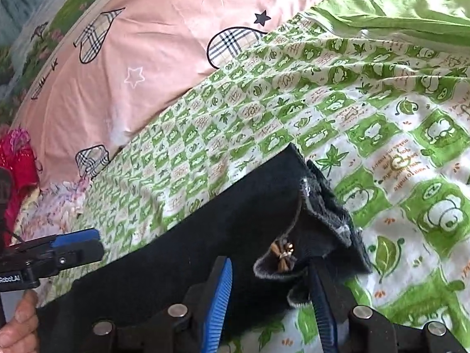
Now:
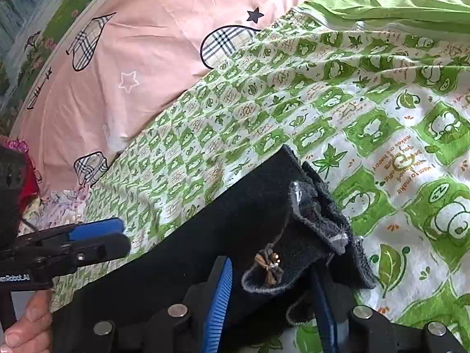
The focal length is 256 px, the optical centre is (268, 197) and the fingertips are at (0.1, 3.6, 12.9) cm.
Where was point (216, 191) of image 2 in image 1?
[221, 186]
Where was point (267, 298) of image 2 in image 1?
[274, 285]
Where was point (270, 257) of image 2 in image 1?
[284, 246]
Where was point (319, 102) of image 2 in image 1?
[322, 106]
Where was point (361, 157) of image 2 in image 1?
[361, 158]
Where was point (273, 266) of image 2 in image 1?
[286, 255]
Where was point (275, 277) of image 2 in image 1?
[288, 264]
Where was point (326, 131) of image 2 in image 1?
[329, 133]
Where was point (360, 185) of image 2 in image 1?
[360, 183]
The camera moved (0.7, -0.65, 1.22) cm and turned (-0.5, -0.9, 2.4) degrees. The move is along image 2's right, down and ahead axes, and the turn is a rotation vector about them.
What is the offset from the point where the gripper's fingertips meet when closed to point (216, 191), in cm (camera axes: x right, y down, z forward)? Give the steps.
In image 1: (221, 186)
Lens distortion: small
Without the rotation = (221, 186) rotated by (0.5, 0.9, -2.4) degrees = (225, 186)
Shift in x = 225 - 216 = 9 px, too small to triangulate
Depth ~ 26.8 cm
Right of the camera = (x - centre x) * depth / focal length = (216 - 268) * 26.8 / 256 = -5.4 cm
Down from the camera = (y - centre y) * depth / focal length = (191 - 197) * 26.8 / 256 = -0.6 cm
From the fingertips = (right, down, depth) - fingertips = (-5.4, -0.6, 26.8) - (0.1, 3.6, 12.9) = (-5.5, -4.2, 13.9) cm
Would closing now pinch that exact spot? no
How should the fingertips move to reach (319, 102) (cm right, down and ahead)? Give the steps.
In image 1: (322, 106)
Lens distortion: small
Without the rotation = (322, 106) rotated by (0.5, 0.9, -2.4) degrees = (322, 101)
Shift in x = 322 - 319 = 3 px, too small to triangulate
Depth ~ 26.7 cm
Right of the camera ~ 5.7 cm
Down from the camera ~ -10.5 cm
From the fingertips = (right, down, depth) - fingertips = (5.7, -10.5, 26.7) - (0.1, 3.6, 12.9) = (5.6, -14.1, 13.8) cm
Would closing now pinch that exact spot? no
